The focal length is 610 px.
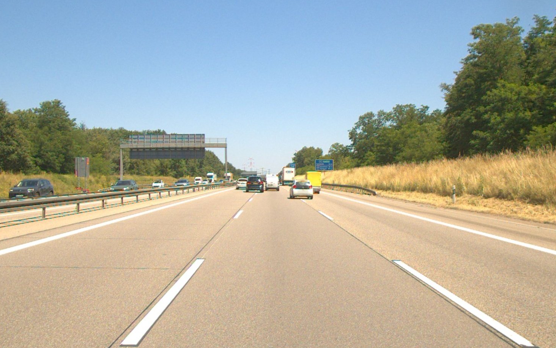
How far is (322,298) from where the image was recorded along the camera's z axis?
7.76 m

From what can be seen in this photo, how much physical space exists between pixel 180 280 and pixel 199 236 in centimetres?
669

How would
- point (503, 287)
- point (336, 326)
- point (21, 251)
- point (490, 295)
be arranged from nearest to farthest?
1. point (336, 326)
2. point (490, 295)
3. point (503, 287)
4. point (21, 251)

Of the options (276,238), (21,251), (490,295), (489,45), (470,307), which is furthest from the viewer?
(489,45)

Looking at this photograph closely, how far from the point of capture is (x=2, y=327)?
20.2 ft

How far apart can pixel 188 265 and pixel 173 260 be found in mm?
758

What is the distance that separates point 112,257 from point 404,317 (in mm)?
6549

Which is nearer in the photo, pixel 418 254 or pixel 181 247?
pixel 418 254

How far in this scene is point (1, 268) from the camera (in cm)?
994

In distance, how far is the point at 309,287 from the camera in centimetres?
856

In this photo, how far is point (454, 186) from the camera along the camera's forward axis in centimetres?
4006

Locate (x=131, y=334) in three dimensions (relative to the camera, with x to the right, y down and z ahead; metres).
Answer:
(-1.47, 1.54, 6.15)

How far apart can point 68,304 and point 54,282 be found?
1.74 m

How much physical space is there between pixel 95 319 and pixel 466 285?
5.12m

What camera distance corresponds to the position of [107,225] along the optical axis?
1883 centimetres

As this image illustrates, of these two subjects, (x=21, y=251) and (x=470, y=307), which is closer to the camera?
(x=470, y=307)

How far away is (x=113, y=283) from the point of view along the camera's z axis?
8.78 meters

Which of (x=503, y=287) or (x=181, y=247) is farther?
(x=181, y=247)

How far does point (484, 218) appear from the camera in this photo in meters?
24.5

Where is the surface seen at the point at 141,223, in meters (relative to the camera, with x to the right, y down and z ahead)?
(-4.46, 1.54, 20.08)

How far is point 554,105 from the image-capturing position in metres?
52.7

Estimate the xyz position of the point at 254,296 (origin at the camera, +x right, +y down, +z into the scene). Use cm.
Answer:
(-30, 150, 789)

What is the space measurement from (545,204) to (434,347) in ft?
75.0
